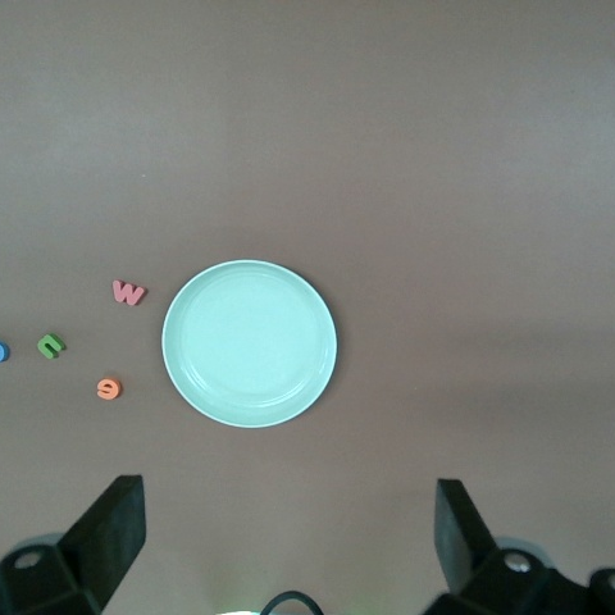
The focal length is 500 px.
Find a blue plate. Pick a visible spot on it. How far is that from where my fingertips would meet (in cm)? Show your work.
Where the fingertips would meet: pixel (294, 490), depth: about 16.4 cm
Blue plate: pixel (249, 332), depth: about 58.4 cm
Forward = object depth - fingertip depth = 58.4 - 16.4 = 42.0 cm
Right of the fingertips: about -8.1 cm
Down from the fingertips: about -3.3 cm
Straight-line distance = sqrt(forward^2 + right^2 + down^2) = sqrt(42.0^2 + (-8.1)^2 + (-3.3)^2) = 42.9 cm
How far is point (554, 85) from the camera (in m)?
0.532
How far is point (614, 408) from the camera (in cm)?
60.4
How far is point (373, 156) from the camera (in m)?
0.549
